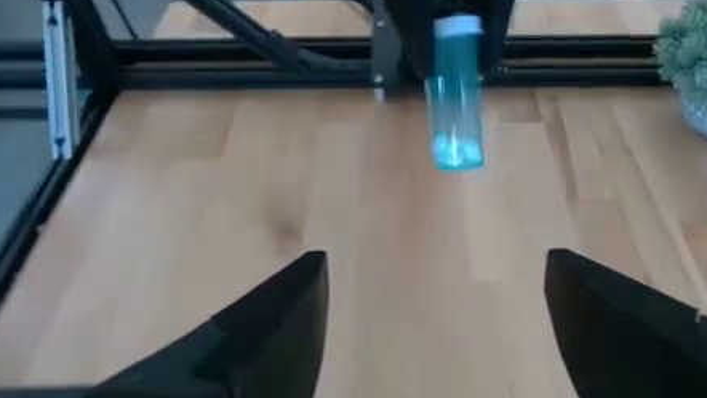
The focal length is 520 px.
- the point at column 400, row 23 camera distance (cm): 19.7
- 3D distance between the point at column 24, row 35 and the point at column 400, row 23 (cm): 60.8
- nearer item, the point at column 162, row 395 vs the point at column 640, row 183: point at column 162, row 395
